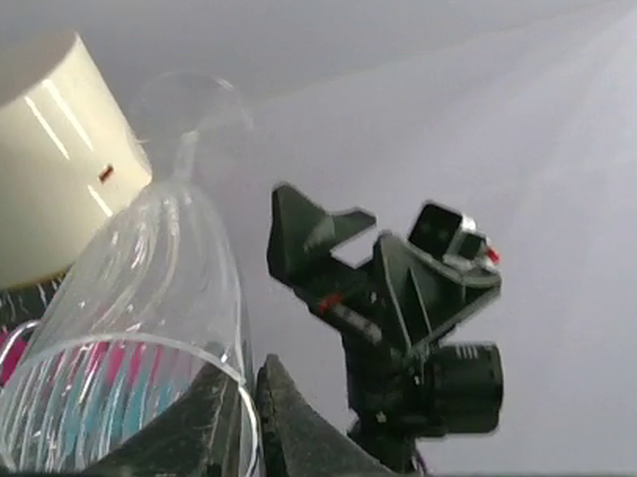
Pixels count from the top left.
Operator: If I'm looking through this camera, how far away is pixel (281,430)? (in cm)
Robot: The depth is 8.8 centimetres.
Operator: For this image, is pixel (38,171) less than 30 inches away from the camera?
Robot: Yep.
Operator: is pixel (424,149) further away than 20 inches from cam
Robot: Yep.
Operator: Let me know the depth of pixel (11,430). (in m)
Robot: Estimated at 0.132 metres.
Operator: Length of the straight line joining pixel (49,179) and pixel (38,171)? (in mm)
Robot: roughly 12 millimetres
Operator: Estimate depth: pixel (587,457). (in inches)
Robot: Roughly 33.0 inches.
